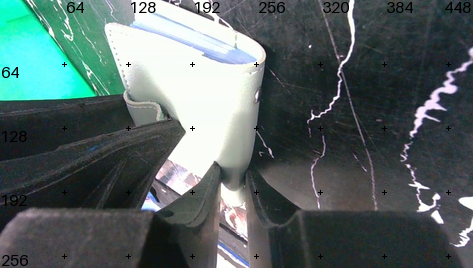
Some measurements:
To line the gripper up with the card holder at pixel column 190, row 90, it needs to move 1.3 centimetres left.
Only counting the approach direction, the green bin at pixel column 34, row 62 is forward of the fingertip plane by 12.7 centimetres.
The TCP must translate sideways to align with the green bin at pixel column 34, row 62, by 18.9 centimetres left.
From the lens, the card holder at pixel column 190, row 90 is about 10.7 centimetres away.
